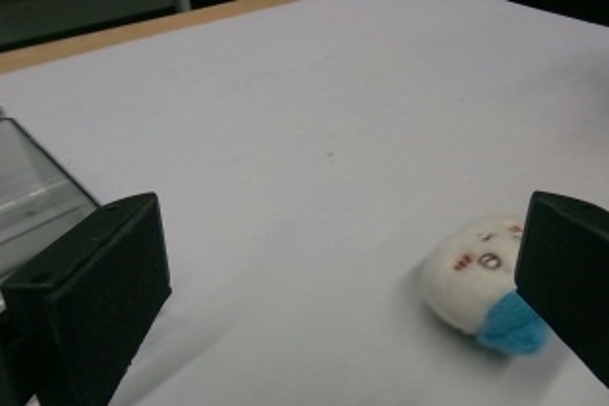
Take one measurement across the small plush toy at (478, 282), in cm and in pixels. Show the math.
True size ≈ 5.1 cm
Endpoints: (465, 227), (495, 349)
Size in pixels = √((495 − 465)² + (349 − 227)²) = 126 px
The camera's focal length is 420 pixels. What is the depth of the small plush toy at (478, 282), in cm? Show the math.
Distance = focal length × true size / size in pixels = 420 × 5.1 / 126 = 17.0 cm
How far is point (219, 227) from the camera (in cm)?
21.9
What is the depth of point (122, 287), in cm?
7.8
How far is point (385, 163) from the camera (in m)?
0.264
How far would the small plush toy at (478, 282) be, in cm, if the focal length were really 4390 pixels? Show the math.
Distance = focal length × true size / size in pixels = 4390 × 5.1 / 126 = 177.7 cm
